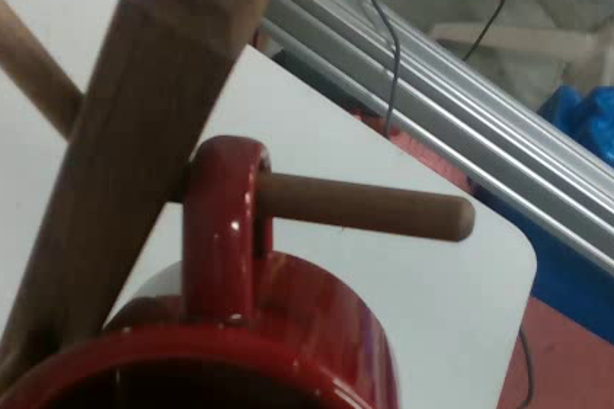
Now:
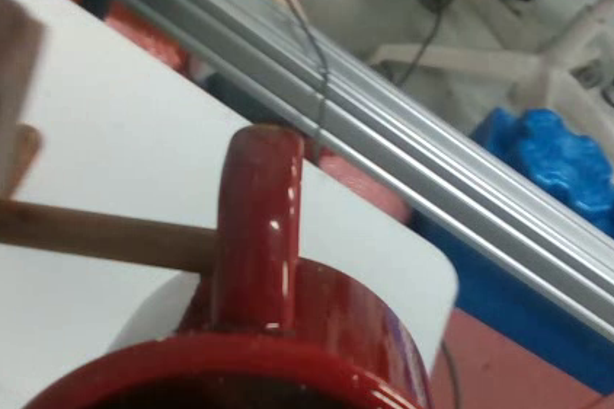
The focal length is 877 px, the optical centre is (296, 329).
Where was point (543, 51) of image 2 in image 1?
[598, 30]
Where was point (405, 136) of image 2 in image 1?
[477, 114]
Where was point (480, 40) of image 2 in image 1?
[533, 18]
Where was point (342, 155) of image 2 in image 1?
[411, 134]
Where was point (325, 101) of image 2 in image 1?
[396, 79]
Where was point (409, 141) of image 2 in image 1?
[481, 120]
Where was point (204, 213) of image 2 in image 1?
hidden
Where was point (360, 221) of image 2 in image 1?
hidden
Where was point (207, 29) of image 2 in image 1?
[278, 8]
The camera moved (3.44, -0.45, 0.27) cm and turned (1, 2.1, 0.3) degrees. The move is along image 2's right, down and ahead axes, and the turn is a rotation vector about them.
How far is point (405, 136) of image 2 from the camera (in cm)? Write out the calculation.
Same point in image 1: (477, 114)
Lens distortion: small
Corrected for the turn = (477, 114) rotated by (-1, -2.1, -0.3) degrees = (442, 131)
Disparity in x = 442 - 405 = 37 px
Pixels from centre = 442 - 296 = 146 px
Depth = (focal length * move right - pixels from centre * move ahead) / disparity = (877 * 3.44 - 146 * 0.27) / 37 = (3016.88 - 39.42) / 37 = 2977.46 / 37 = 80.5 cm
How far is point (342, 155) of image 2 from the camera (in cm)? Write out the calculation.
Same point in image 1: (411, 134)
Lens distortion: small
Corrected for the turn = (411, 134) rotated by (-1, -2.1, -0.3) degrees = (377, 150)
Disparity in x = 377 - 342 = 35 px
Pixels from centre = 377 - 296 = 81 px
Depth = (focal length * move right - pixels from centre * move ahead) / disparity = (877 * 3.44 - 81 * 0.27) / 35 = (3016.88 - 21.87) / 35 = 2995.01 / 35 = 85.6 cm
